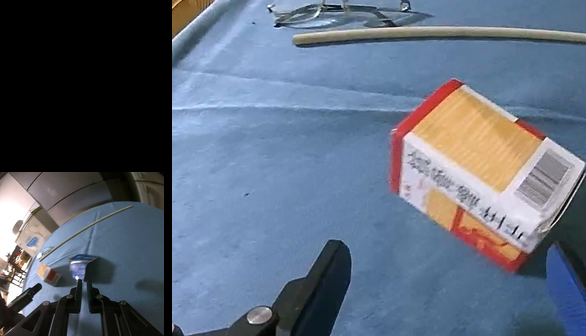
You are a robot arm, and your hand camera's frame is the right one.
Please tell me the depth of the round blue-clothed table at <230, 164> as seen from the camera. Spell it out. Twenty-one centimetres
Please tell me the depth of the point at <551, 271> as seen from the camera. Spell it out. Ten centimetres
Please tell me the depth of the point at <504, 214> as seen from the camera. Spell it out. Thirteen centimetres
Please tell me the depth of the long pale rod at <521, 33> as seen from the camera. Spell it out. Twenty-six centimetres
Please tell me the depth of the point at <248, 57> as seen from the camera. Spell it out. Twenty-seven centimetres
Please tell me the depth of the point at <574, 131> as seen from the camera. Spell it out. Twenty centimetres
